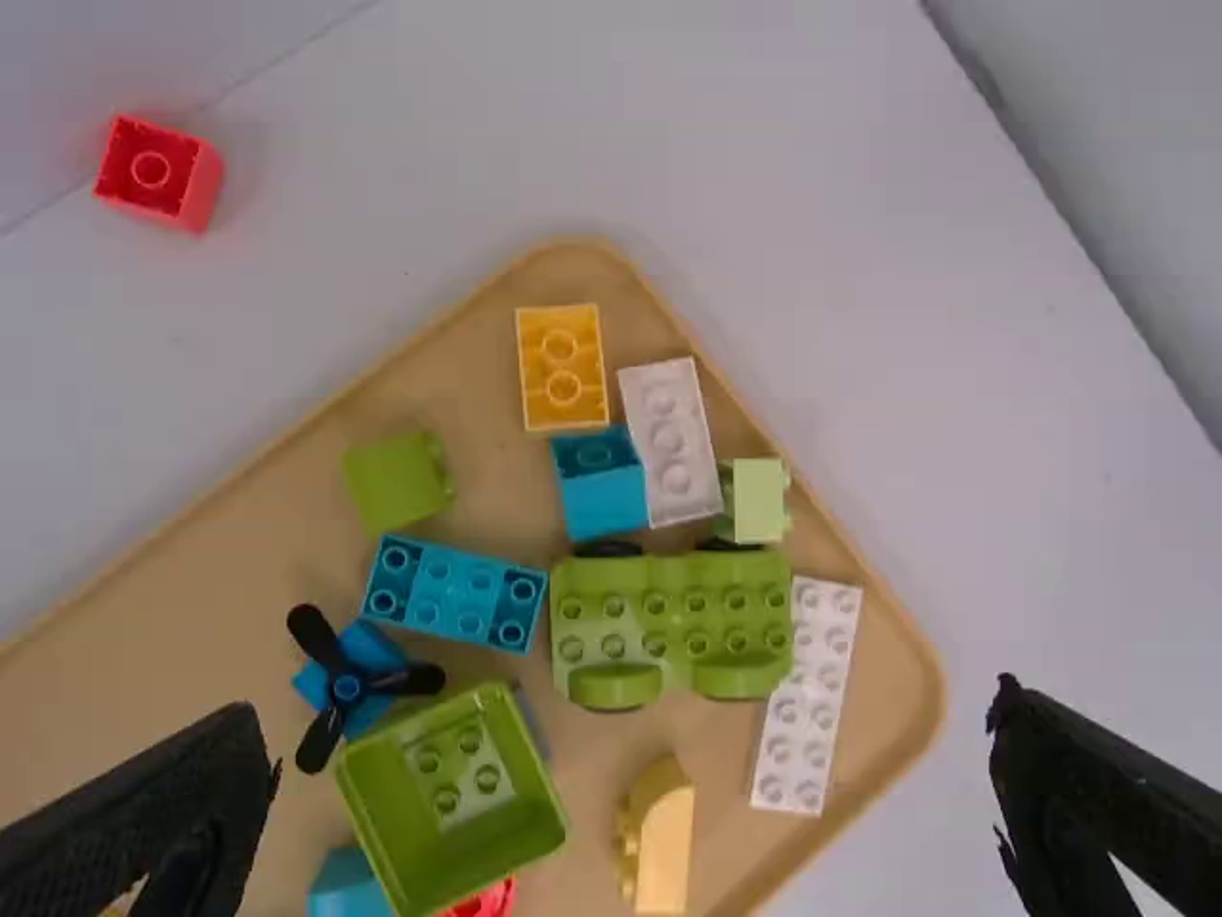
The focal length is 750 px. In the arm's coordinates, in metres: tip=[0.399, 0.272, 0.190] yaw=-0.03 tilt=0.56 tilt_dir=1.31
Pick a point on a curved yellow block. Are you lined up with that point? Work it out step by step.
Curved yellow block: at (661, 841)
Going straight down, the gripper lands at: (559, 597)
Gap right in the picture ≈ 0.039 m
Gap up in the picture ≈ -0.091 m
Picture right, in the arm's axes = (cos(yaw), sin(yaw)) = (cos(-0.03), sin(-0.03)) = (1.000, -0.030)
Picture up, in the arm's axes = (-sin(yaw), cos(yaw)) = (0.030, 1.000)
Move = gap right * picture right + gap up * picture up = 0.039 * (1.000, -0.030) + (-0.091) * (0.030, 1.000) = (0.036, -0.092) m
Goal = tip + move = (0.399, 0.272) + (0.036, -0.092) = (0.435, 0.180) m
Distance to move = sqrt(0.036^2 + (-0.092)^2) = 0.099 m
Lined up (within 0.02 m)? 0.099 >= 0.02, so no
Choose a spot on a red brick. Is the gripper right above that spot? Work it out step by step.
Red brick: at (159, 172)
Going straight down, the gripper lands at: (559, 597)
Gap right in the picture ≈ -0.153 m
Gap up in the picture ≈ 0.161 m
Picture right, in the arm's axes = (cos(yaw), sin(yaw)) = (cos(-0.03), sin(-0.03)) = (1.000, -0.030)
Picture up, in the arm's axes = (-sin(yaw), cos(yaw)) = (0.030, 1.000)
Move = gap right * picture right + gap up * picture up = -0.153 * (1.000, -0.030) + 0.161 * (0.030, 1.000) = (-0.148, 0.166) m
Goal = tip + move = (0.399, 0.272) + (-0.148, 0.166) = (0.251, 0.438) m
Distance to move = sqrt((-0.148)^2 + 0.166^2) = 0.222 m
Lined up (within 0.02 m)? 0.222 >= 0.02, so no
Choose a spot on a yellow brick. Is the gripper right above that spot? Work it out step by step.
Yellow brick: at (560, 365)
Going straight down, the gripper lands at: (559, 597)
Gap right in the picture ≈ -0.001 m
Gap up in the picture ≈ 0.089 m
Picture right, in the arm's axes = (cos(yaw), sin(yaw)) = (cos(-0.03), sin(-0.03)) = (1.000, -0.030)
Picture up, in the arm's axes = (-sin(yaw), cos(yaw)) = (0.030, 1.000)
Move = gap right * picture right + gap up * picture up = -0.001 * (1.000, -0.030) + 0.089 * (0.030, 1.000) = (0.002, 0.089) m
Goal = tip + move = (0.399, 0.272) + (0.002, 0.089) = (0.401, 0.361) m
Distance to move = sqrt(0.002^2 + 0.089^2) = 0.089 m
Lined up (within 0.02 m)? 0.089 >= 0.02, so no
